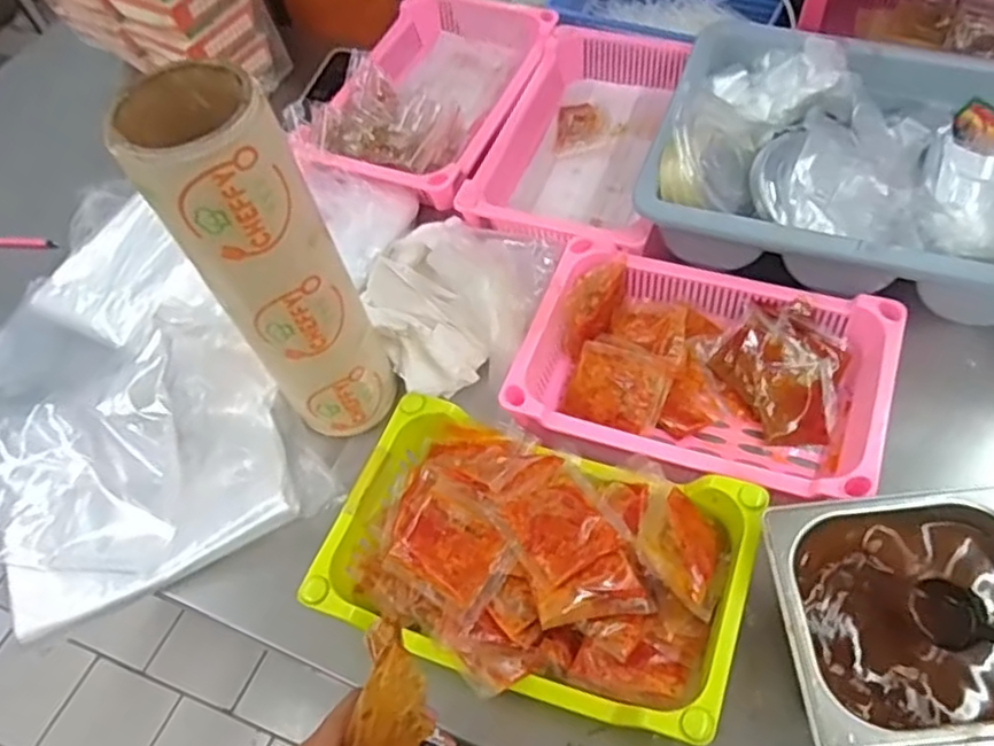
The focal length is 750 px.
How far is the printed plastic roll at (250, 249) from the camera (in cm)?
55.0
